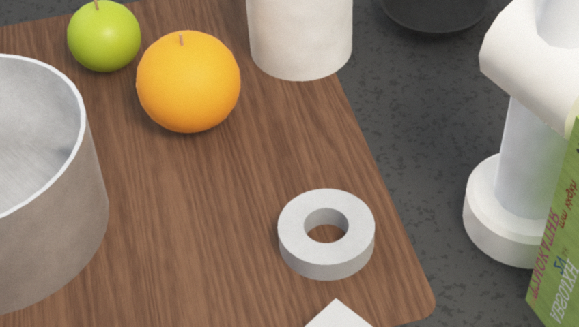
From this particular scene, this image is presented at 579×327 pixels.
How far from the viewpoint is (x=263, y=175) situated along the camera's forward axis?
680 mm

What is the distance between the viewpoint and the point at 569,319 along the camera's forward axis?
0.55 metres

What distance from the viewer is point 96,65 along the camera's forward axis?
0.74 meters

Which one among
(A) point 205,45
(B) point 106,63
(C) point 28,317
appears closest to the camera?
(C) point 28,317

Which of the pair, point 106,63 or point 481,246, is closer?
point 481,246

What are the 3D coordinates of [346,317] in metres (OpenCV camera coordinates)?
(0.036, 0.098, 0.558)

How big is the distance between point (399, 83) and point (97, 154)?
0.845 ft

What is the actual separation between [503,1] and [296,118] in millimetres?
243

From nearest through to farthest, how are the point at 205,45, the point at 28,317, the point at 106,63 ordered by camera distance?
the point at 28,317
the point at 205,45
the point at 106,63

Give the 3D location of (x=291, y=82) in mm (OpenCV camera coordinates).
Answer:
(2, -69, 751)

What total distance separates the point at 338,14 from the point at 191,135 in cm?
15.5

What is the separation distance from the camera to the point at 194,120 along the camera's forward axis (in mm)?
676

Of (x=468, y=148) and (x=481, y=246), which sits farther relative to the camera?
(x=468, y=148)

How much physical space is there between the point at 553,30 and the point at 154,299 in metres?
0.32

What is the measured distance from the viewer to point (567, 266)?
1.726 ft

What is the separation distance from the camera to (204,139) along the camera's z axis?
709mm

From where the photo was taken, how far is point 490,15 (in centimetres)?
80.2

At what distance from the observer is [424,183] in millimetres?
668

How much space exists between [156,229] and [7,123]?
0.505 ft

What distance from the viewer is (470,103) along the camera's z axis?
72.5cm

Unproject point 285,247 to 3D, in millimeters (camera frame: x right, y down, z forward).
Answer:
(-3, 58, 608)

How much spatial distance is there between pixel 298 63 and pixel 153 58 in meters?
0.13
